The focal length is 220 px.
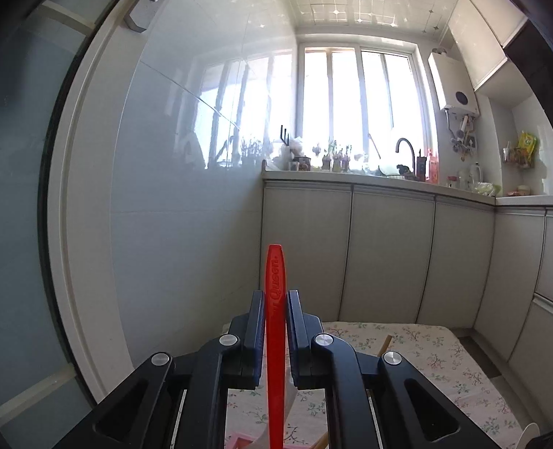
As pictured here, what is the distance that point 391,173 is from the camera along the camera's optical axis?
122.9 centimetres

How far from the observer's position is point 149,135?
36.3cm

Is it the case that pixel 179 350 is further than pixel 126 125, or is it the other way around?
pixel 179 350

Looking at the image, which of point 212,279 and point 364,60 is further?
point 364,60

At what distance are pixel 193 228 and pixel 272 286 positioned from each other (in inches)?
18.89

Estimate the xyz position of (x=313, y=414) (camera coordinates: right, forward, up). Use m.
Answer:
(0.056, 0.240, -0.281)

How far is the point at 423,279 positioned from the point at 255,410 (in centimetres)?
92.7

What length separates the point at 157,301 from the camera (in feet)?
1.367

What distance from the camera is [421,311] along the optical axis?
2.769 feet

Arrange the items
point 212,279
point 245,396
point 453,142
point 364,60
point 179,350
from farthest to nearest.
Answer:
point 364,60
point 453,142
point 212,279
point 179,350
point 245,396

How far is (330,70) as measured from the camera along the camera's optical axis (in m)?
1.556

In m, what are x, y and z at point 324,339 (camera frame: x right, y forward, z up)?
(0.018, 0.073, -0.042)

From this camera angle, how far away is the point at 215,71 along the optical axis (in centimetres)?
53.2

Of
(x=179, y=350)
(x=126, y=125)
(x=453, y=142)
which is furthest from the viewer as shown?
(x=453, y=142)

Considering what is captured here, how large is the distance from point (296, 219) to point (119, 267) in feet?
2.534

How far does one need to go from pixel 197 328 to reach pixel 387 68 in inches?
87.67

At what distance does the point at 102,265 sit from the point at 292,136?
155.9 cm

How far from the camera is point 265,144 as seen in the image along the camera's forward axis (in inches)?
40.02

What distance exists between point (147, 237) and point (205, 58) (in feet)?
1.638

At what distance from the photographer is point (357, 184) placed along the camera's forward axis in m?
0.914

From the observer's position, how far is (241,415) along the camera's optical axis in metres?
0.230

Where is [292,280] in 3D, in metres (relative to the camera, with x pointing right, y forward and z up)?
(0.074, 1.011, -0.258)

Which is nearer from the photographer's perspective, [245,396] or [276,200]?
[245,396]
